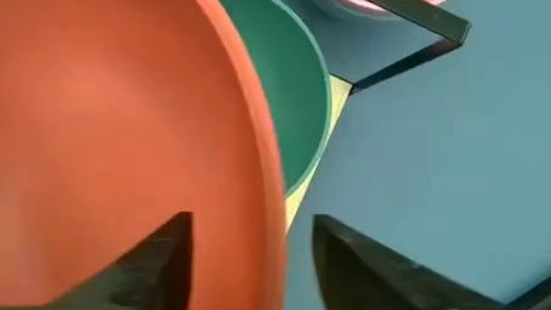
In your own frame, how far and which ways do you need to move to touch the green bowl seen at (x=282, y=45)? Answer in a sentence.
The TCP reaches the green bowl after a tool-frame translation of 2.9 cm right, 3.8 cm up and 15.9 cm forward.

